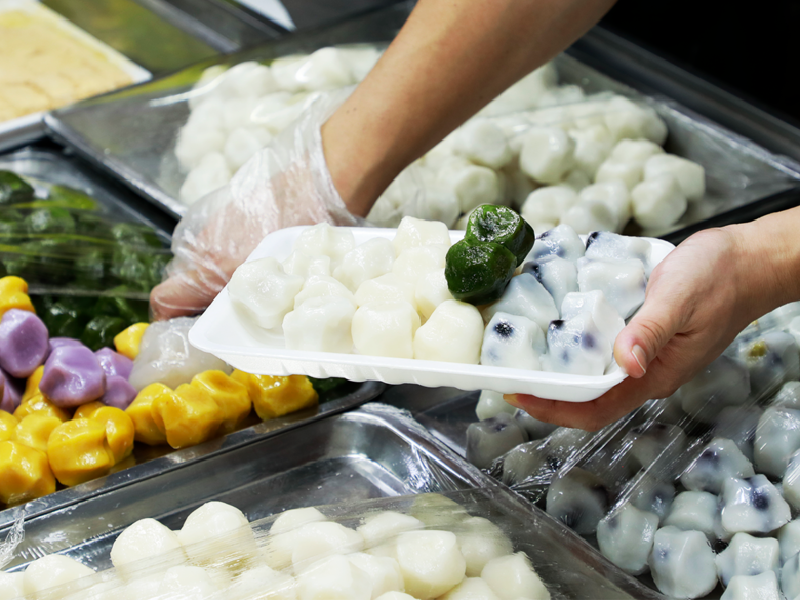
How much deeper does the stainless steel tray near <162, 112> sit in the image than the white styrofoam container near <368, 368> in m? 0.390 meters
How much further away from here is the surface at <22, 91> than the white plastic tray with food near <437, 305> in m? 0.388 meters
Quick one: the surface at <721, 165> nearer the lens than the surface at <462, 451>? No
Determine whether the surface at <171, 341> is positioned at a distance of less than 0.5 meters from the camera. No
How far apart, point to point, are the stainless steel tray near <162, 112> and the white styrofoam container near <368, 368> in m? 0.441 meters
